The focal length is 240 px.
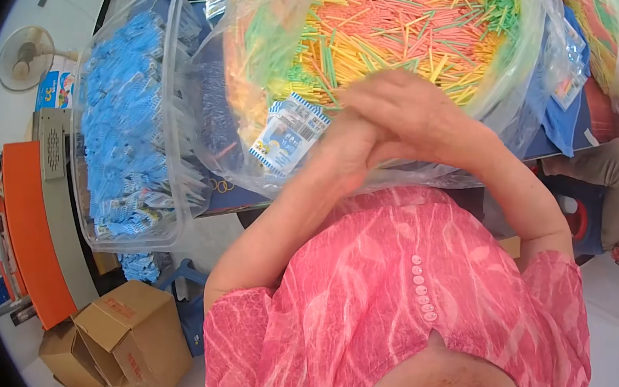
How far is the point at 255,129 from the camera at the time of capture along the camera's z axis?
35.3 centimetres

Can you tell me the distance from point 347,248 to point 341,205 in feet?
0.25

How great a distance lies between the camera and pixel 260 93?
32.1cm

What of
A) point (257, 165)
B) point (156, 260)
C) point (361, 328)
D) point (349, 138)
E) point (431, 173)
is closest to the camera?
point (361, 328)

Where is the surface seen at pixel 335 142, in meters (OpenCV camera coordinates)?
(0.026, -0.051, 0.240)

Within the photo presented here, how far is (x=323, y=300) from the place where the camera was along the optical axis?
0.20 metres

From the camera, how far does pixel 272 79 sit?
0.32 meters

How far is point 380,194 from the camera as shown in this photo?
1.014ft

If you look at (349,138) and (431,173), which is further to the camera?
(431,173)

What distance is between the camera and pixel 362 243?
253mm

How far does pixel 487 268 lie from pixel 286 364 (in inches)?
8.50

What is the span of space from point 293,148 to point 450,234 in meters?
0.23

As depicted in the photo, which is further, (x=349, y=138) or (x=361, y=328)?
(x=349, y=138)

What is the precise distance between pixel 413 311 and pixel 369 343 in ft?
0.17

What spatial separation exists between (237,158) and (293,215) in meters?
0.16

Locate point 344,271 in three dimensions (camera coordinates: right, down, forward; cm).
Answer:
(3.2, 7.6, 22.7)

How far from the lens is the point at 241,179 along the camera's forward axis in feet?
1.08

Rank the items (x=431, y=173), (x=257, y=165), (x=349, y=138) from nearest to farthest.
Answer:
1. (x=349, y=138)
2. (x=431, y=173)
3. (x=257, y=165)

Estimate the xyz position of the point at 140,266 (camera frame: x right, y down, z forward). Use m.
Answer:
(-0.922, 0.391, 1.036)

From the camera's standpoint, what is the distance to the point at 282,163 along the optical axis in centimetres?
33.9

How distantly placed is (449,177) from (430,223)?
0.09 m

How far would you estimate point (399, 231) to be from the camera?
251 millimetres

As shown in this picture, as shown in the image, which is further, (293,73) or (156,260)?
(156,260)
